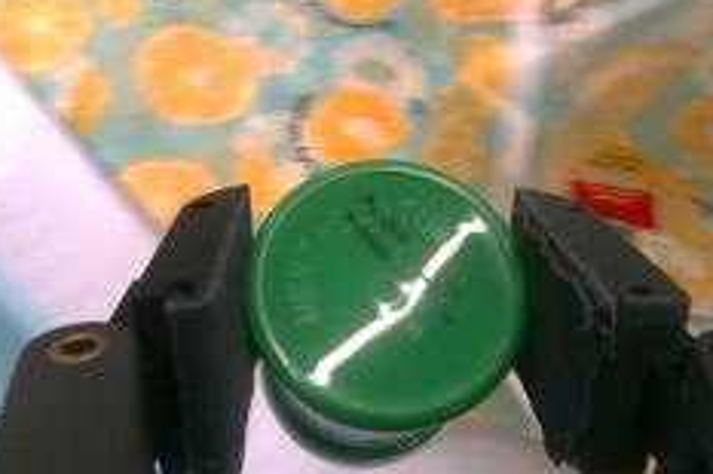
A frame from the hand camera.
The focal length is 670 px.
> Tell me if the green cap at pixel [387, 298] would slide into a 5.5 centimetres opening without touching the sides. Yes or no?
Yes
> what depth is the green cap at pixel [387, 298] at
The green cap at pixel [387, 298] sits about 0.086 metres away.
